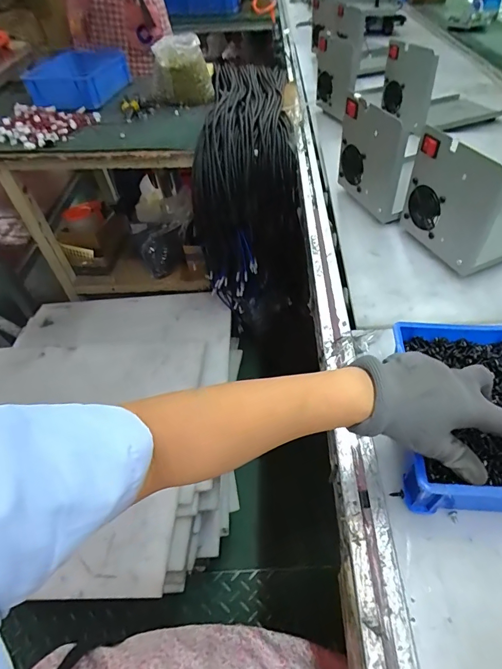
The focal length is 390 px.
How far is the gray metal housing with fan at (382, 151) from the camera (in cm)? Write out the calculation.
Endpoints: (355, 94), (389, 223)
Physical span ≈ 22.6 cm
Apparent span = sqrt((389 - 355)^2 + (223 - 94)^2) = 133 px
Depth = focal length * physical span / apparent span = 390 * 22.6 / 133 = 66.3 cm
